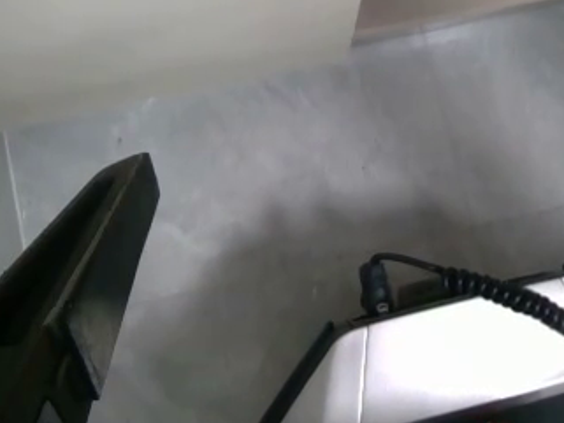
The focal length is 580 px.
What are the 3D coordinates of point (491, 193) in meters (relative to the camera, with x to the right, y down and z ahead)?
(0.271, -0.023, 0.719)

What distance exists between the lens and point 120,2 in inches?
15.86

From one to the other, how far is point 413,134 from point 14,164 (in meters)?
0.484

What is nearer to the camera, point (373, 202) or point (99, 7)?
point (99, 7)

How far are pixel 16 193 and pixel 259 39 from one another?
1.225 ft

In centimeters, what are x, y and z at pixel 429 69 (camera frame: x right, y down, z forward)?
(18.9, -18.1, 71.2)

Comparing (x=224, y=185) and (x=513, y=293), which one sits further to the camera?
(x=224, y=185)

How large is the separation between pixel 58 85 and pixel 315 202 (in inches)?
12.56

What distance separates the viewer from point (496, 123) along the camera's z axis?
2.347ft

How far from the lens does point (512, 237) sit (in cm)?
72.2

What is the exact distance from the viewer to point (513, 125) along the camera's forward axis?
2.348ft

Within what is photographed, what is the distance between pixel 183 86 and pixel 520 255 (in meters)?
0.469

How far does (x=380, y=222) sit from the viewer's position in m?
0.716

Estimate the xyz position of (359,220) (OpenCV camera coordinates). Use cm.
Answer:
(9.9, 1.1, 71.5)

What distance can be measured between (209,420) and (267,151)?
334mm

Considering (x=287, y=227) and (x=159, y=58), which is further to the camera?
(x=287, y=227)

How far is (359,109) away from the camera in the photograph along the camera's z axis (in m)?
0.713

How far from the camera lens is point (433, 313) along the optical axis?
46.7cm

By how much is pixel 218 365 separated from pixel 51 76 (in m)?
0.383

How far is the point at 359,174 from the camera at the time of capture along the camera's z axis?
0.715 meters

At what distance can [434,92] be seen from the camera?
713 mm
